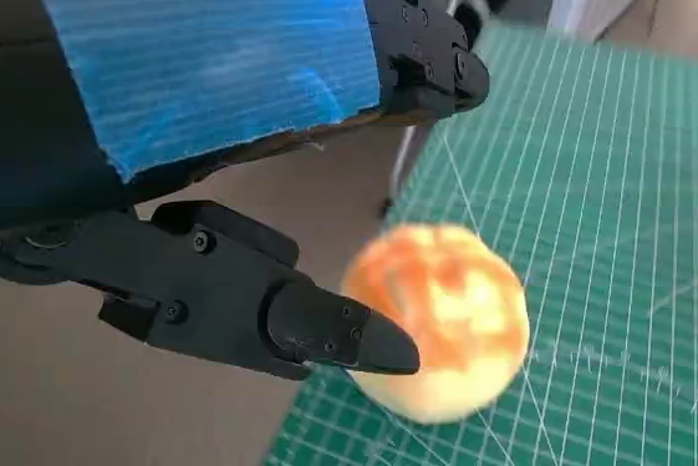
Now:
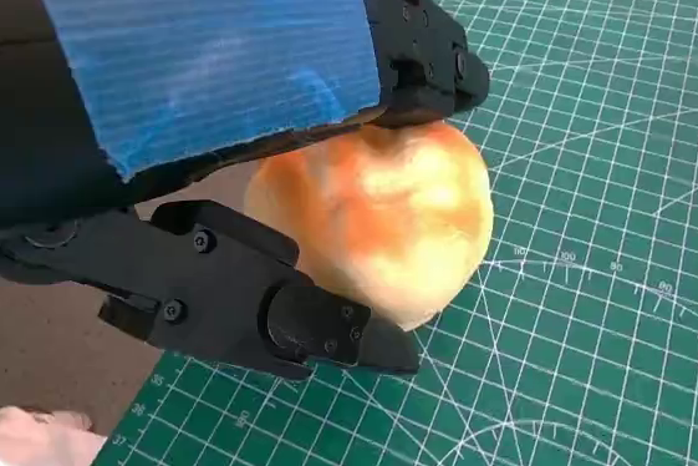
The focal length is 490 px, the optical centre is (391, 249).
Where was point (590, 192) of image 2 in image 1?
[598, 296]
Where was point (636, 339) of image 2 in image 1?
[647, 414]
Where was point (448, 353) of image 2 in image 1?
[506, 430]
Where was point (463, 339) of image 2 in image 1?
[516, 418]
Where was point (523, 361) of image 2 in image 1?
[564, 435]
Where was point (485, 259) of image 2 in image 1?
[526, 353]
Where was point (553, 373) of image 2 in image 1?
[588, 443]
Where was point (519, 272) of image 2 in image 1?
[553, 361]
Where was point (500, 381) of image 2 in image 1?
[549, 451]
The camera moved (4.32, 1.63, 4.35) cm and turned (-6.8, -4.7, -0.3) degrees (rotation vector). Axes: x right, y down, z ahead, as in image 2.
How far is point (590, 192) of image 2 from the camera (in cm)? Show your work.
Match in image 1: (598, 296)
Lens distortion: small
Corrected for the turn = (598, 296) rotated by (6.8, 4.7, 0.3) degrees = (646, 240)
Shift in x = 646 - 590 = 56 px
Pixels from centre = 646 - 391 = 255 px
Depth = (focal length · move right - pixels from centre · move ahead) / shift = (490 · 4.32 - 255 · 4.35) / 56 = (2116.8 - 1109.25) / 56 = 1007.55 / 56 = 18.0 cm
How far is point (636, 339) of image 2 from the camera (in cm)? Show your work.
Match in image 1: (647, 414)
Lens distortion: small
Corrected for the turn = (647, 414) rotated by (6.8, 4.7, 0.3) degrees = (690, 359)
Shift in x = 690 - 636 = 54 px
Pixels from centre = 690 - 391 = 299 px
Depth = (focal length · move right - pixels from centre · move ahead) / shift = (490 · 4.32 - 299 · 4.35) / 54 = (2116.8 - 1300.65) / 54 = 816.15 / 54 = 15.1 cm
